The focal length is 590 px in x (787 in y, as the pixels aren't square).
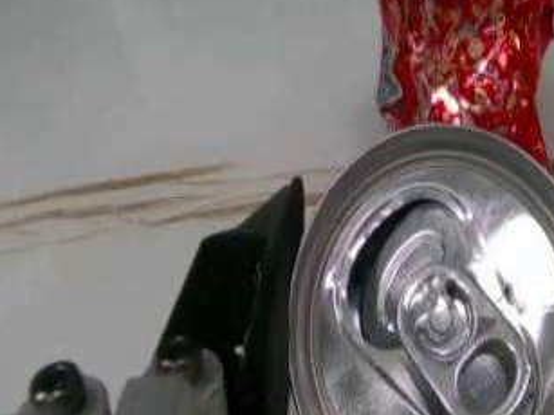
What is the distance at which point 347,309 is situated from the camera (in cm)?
10.4

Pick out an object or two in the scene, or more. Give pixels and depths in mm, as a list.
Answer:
- crushed red can [471, 9]: 132 mm

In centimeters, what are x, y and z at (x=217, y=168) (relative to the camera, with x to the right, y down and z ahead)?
(-1.9, -1.0, 20.5)

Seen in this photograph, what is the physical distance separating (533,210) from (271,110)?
0.13 metres

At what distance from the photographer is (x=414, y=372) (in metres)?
0.10

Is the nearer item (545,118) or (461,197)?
(461,197)

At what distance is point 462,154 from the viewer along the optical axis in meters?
0.10

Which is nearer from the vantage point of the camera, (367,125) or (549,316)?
(549,316)

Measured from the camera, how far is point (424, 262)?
0.337 ft

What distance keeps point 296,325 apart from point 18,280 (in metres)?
0.13

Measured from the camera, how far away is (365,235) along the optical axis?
10.6 cm

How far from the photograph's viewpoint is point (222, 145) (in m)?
0.21

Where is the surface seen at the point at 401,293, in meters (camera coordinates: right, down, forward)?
(0.022, 0.012, 0.102)

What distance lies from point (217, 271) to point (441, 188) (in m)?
0.04

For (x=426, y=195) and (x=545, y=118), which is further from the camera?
(x=545, y=118)

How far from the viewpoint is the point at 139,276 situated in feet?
0.61

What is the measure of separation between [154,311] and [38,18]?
23.6 cm

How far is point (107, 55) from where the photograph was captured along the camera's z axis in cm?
29.6
